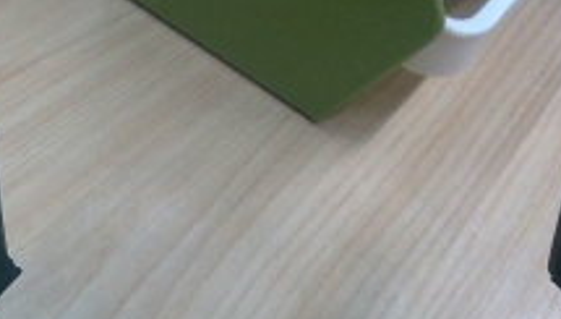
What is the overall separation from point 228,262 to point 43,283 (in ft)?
0.191

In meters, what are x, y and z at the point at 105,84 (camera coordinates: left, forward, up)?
(0.070, 0.219, 0.030)

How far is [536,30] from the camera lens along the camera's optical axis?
268 mm

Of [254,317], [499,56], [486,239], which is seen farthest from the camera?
[499,56]

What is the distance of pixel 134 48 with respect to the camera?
0.764ft

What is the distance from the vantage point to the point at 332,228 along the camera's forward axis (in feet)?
0.640

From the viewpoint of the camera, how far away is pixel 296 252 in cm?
18.8

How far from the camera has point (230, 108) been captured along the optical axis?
8.67 inches

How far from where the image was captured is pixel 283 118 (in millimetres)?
220

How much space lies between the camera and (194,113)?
216 millimetres

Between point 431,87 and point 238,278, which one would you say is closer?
point 238,278

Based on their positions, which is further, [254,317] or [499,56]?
[499,56]

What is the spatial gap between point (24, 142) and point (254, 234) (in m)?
0.091

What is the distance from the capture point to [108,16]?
242mm

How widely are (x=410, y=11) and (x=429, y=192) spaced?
0.243ft

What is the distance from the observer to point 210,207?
0.194 metres

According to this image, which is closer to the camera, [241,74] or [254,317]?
[254,317]

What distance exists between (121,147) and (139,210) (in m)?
0.028

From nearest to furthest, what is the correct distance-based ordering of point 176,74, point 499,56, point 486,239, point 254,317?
point 254,317 < point 486,239 < point 176,74 < point 499,56

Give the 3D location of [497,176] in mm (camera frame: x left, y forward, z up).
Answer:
(-79, 217, -6)

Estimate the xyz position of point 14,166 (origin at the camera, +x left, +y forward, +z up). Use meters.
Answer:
(0.095, 0.193, -0.002)

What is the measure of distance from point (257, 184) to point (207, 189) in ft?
0.058

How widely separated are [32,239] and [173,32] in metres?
0.108
